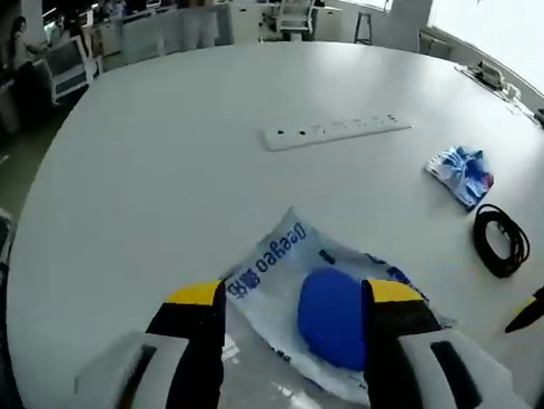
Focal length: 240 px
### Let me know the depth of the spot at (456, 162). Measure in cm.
approximately 28.5 cm

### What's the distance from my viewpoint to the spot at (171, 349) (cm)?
approximately 6.2 cm

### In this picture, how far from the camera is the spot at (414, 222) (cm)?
approximately 24.5 cm

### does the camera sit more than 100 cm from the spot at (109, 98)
no

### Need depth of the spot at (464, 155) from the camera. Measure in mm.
approximately 297 mm

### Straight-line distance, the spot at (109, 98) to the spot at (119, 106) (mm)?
approximately 85 mm

